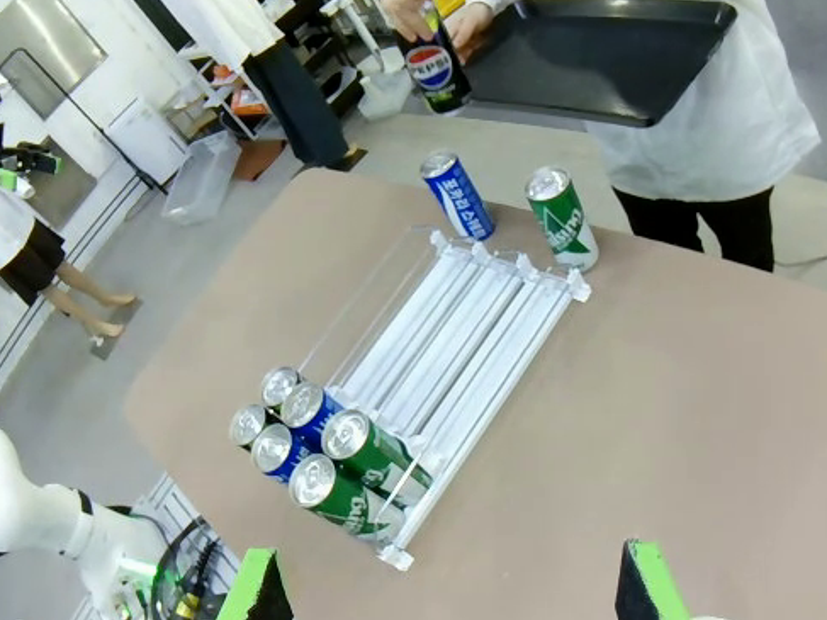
- To push the black tray near <618, 60> off the farther of the photo's left and right edges, which side of it do I poke, left or right?
- Right
- Is a right pan the correct fix for the black tray near <618, 60> being off-centre?
- Yes
